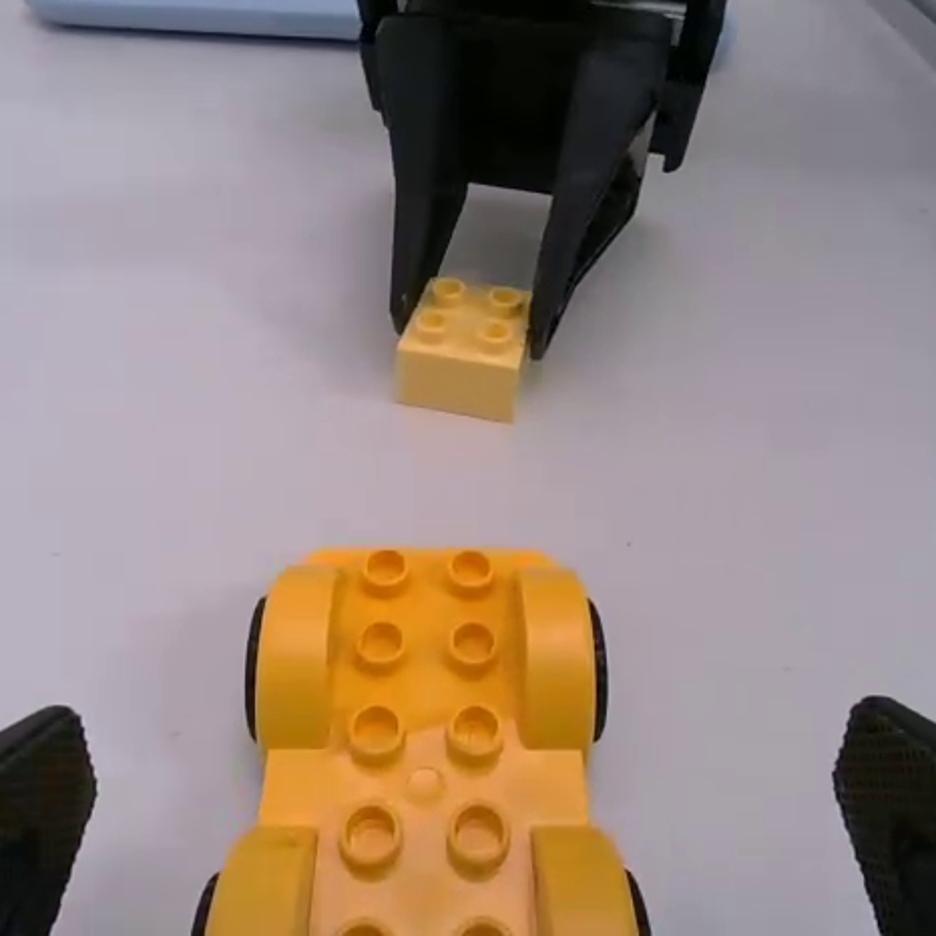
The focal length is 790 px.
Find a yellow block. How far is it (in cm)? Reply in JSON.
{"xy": [460, 352], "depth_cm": 20.1}
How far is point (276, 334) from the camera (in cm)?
23.7
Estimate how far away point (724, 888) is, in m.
0.13
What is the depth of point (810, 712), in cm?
15.9
